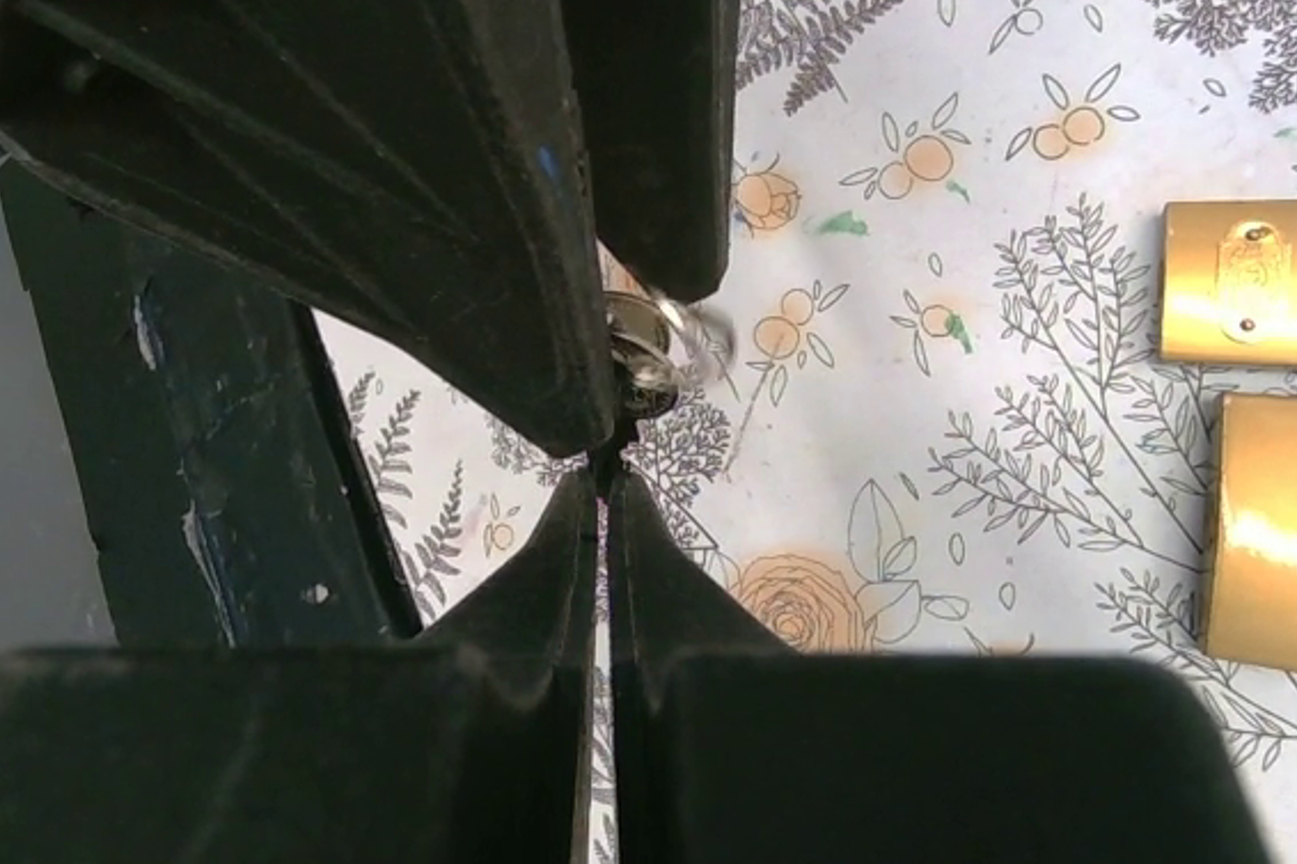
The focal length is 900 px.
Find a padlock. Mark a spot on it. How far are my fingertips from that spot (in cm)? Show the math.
Where the fingertips would meet: pixel (606, 490), depth ≈ 14.9 cm
Padlock: pixel (1247, 262), depth ≈ 19.3 cm
Forward = object depth - fingertip depth = 19.3 - 14.9 = 4.4 cm
Right of the fingertips ≈ 13.8 cm
Down from the fingertips ≈ -4.3 cm
Distance = √(forward² + right² + down²) = √(4.4² + 13.8² + (-4.3)²) = 15.1 cm
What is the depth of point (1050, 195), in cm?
22.1
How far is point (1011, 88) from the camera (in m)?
0.228
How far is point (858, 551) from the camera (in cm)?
23.1
